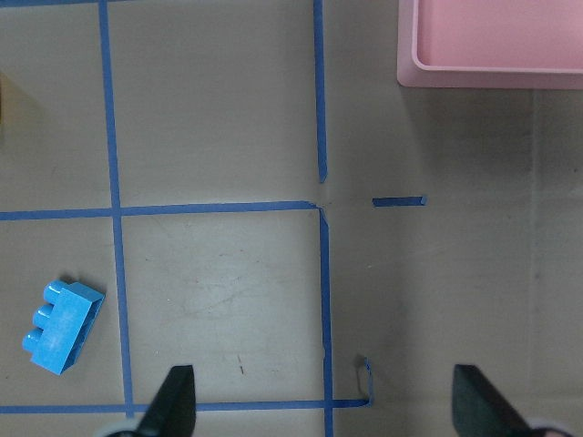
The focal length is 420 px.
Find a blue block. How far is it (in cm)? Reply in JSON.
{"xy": [64, 320], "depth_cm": 47.0}
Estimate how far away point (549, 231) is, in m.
0.483
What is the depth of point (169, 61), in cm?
47.6
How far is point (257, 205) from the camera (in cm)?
48.7
